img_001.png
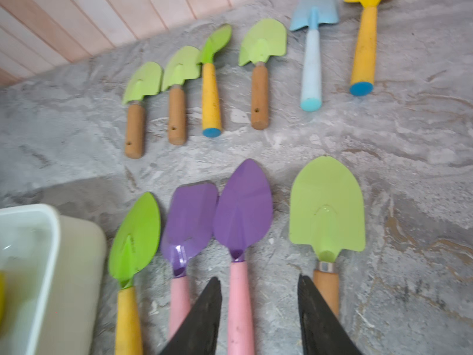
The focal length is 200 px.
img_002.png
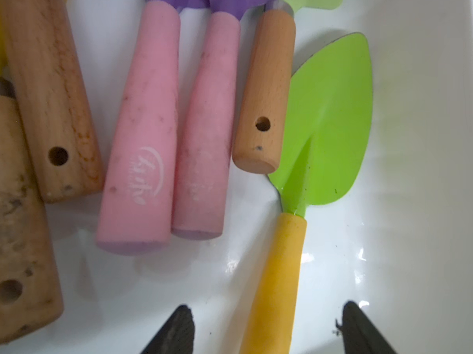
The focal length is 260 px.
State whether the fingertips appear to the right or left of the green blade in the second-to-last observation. left
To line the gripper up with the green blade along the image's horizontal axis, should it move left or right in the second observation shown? right
